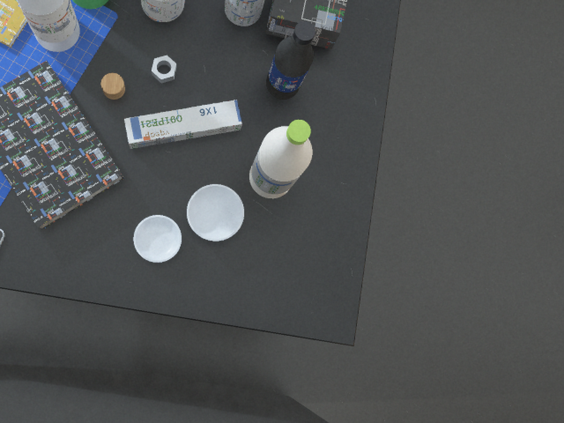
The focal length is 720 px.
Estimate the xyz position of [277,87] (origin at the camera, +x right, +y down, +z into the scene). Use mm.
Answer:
(-8, -208, 1217)

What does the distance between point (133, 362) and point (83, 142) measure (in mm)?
797

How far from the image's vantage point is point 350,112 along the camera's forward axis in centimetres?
127.8

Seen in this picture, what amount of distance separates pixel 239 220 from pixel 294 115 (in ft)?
0.706

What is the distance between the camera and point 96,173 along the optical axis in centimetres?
116.9

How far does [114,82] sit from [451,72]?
1140mm

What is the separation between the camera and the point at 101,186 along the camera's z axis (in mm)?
1167

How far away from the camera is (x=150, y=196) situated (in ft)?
3.961

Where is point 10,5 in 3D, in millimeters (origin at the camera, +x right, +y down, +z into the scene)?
(-461, -349, 1209)

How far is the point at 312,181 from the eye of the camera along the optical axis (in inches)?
49.20

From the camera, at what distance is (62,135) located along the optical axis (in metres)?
1.171

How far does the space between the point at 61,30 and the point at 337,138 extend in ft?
1.627

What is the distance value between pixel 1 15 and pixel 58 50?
11.1 centimetres

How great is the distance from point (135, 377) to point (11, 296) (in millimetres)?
411

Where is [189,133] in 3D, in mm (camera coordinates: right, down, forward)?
(-154, -130, 1196)

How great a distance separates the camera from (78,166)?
3.827 feet

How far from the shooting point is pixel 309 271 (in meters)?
1.225

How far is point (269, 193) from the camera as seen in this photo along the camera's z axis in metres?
1.192
